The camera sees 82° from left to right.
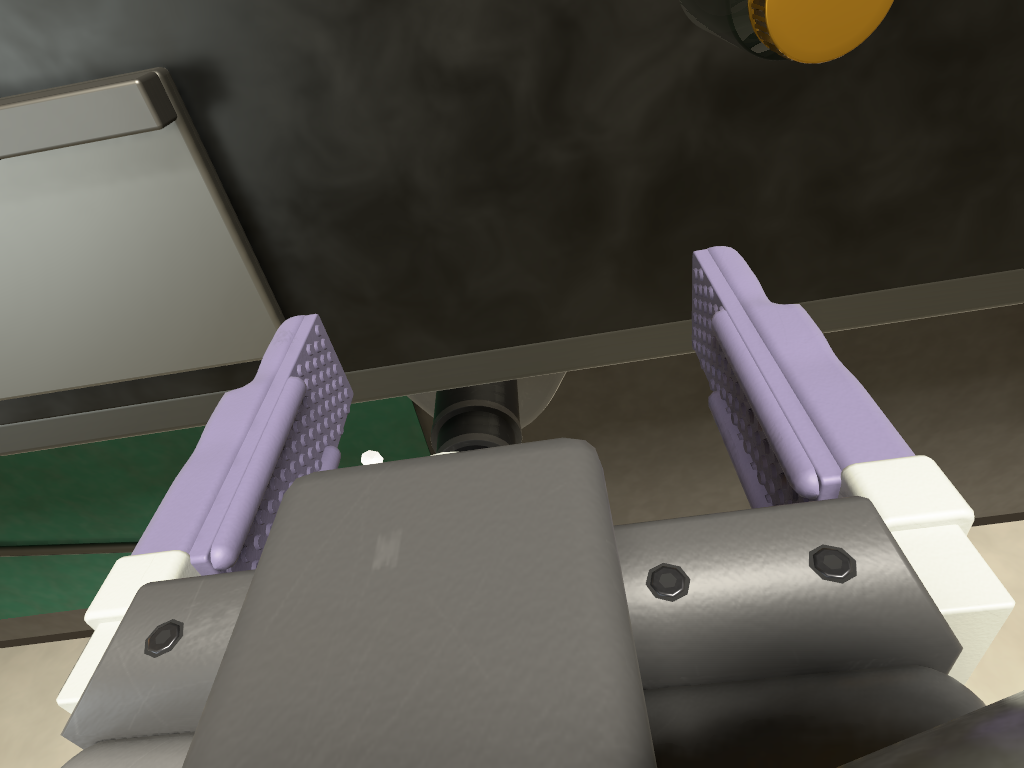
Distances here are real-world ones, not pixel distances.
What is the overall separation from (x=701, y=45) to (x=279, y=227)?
335 millimetres

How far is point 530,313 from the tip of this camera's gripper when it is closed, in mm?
371

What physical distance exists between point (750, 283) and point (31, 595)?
2.841m

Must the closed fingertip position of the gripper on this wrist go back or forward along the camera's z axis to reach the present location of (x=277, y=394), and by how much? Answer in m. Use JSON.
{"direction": "back", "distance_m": 0.030}

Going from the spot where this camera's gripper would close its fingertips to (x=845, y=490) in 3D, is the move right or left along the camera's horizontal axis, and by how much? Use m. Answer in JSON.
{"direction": "right", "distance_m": 0.048}

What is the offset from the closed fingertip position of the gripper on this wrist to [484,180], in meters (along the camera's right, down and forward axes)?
(-0.020, -0.139, 0.293)

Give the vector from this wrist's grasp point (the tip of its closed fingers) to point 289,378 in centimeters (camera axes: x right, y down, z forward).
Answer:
(-4.9, 1.4, -2.5)

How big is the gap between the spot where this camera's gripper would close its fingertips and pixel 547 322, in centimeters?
37.7

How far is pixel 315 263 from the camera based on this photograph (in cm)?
48.8

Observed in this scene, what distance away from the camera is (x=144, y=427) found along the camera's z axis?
59.0 cm

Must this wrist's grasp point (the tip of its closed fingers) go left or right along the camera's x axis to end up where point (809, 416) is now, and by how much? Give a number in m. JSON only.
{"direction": "right", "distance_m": 0.049}

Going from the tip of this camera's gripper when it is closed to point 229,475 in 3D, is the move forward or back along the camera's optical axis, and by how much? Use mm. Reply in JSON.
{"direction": "back", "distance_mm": 48}

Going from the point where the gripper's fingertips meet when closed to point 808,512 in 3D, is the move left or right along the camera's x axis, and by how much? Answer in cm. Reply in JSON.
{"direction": "right", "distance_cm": 3.6}

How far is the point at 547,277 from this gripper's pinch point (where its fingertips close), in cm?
35.5

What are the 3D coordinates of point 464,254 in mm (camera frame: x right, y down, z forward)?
(-39, -106, 488)

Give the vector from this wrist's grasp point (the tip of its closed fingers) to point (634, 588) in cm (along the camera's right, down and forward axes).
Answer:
(1.5, 3.8, -9.1)

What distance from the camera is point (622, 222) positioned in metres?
0.475

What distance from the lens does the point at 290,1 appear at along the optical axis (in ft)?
1.234

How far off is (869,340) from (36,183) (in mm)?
1764

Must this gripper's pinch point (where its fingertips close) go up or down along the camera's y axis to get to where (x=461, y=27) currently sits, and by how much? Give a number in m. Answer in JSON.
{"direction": "up", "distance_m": 0.218}
